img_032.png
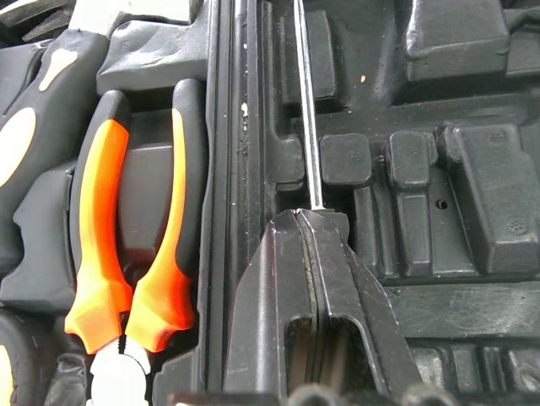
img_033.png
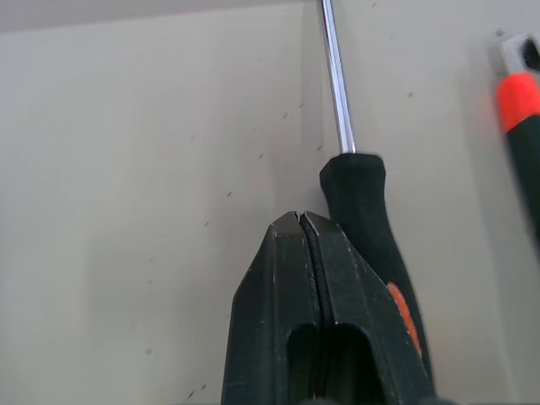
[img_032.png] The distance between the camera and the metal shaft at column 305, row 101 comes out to 12.9 centimeters.
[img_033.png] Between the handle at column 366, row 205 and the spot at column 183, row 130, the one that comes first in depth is the handle at column 366, row 205.
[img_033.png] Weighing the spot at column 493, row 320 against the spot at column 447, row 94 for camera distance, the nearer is the spot at column 493, row 320.
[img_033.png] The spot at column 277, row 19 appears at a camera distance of 14.2 centimeters.
